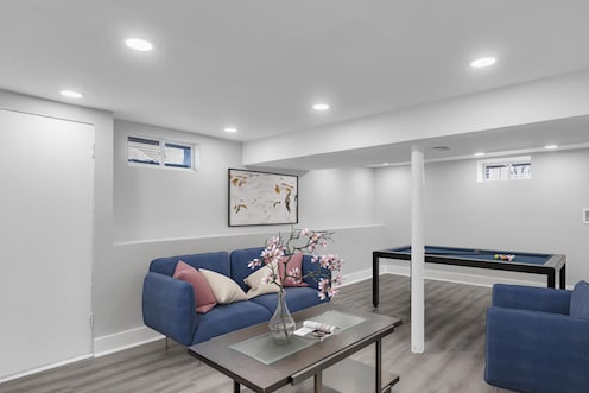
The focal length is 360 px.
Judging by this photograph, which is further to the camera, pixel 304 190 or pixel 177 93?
pixel 304 190

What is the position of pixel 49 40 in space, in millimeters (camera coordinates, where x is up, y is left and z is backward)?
(911, 1443, -2192)

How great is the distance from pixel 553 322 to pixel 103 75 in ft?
11.5

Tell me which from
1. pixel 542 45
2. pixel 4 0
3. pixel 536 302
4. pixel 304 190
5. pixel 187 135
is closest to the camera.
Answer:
pixel 4 0

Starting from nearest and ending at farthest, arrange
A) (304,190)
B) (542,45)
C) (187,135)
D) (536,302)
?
(542,45)
(536,302)
(187,135)
(304,190)

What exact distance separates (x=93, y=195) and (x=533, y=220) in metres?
6.36

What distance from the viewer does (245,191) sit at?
5333 mm

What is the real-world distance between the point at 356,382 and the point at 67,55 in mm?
3034

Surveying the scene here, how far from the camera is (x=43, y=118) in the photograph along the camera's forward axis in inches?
130

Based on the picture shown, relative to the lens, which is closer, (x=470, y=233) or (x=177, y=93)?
(x=177, y=93)

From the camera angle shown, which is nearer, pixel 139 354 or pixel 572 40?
pixel 572 40

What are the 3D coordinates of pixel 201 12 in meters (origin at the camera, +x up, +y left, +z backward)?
(0.93, 0.47, -1.86)

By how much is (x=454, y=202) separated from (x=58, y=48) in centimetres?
636

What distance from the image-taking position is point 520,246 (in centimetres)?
587

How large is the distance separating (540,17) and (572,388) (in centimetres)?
214

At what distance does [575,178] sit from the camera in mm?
5422

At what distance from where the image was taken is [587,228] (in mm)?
5288

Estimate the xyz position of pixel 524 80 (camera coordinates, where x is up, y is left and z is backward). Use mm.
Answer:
(887, -1765, -2719)

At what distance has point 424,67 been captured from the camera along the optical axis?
98.9 inches

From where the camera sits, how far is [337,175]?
23.3ft

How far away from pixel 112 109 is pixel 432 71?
3017mm

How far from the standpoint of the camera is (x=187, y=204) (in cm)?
466

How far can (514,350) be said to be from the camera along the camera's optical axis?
2.24 m
